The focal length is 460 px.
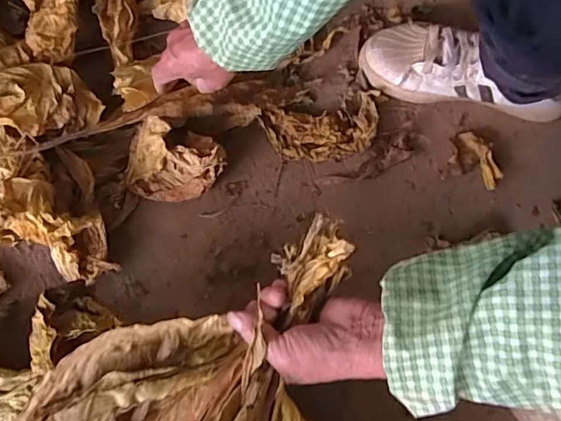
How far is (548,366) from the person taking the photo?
27.4 centimetres

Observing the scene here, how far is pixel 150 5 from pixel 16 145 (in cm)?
24.0

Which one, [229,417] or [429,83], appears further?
[429,83]

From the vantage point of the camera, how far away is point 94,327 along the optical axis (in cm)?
38.2

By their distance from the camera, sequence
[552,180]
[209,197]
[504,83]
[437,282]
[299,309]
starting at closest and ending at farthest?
[437,282] → [299,309] → [504,83] → [209,197] → [552,180]

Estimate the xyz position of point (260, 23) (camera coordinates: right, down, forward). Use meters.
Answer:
(-0.015, -0.136, 0.337)

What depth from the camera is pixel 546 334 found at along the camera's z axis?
27.1 centimetres

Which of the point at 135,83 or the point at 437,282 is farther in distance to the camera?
the point at 135,83

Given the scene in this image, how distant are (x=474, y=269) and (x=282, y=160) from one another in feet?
0.88

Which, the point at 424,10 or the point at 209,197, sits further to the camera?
the point at 424,10

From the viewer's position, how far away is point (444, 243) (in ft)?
1.68

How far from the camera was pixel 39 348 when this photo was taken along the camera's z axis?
371mm

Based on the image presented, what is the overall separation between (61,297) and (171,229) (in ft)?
0.47

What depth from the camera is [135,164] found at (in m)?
0.49

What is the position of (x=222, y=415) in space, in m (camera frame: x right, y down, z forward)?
(-0.043, 0.150, 0.326)

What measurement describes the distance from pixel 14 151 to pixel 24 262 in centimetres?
12.1

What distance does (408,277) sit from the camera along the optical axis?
1.052 feet

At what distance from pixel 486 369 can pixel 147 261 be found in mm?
333

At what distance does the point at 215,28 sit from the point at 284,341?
0.826 feet

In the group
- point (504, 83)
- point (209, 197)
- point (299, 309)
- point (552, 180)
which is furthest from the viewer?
point (552, 180)

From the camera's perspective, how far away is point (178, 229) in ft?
1.63

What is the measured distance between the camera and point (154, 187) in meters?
0.50

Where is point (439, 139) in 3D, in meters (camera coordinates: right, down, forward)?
(0.182, -0.081, 0.555)
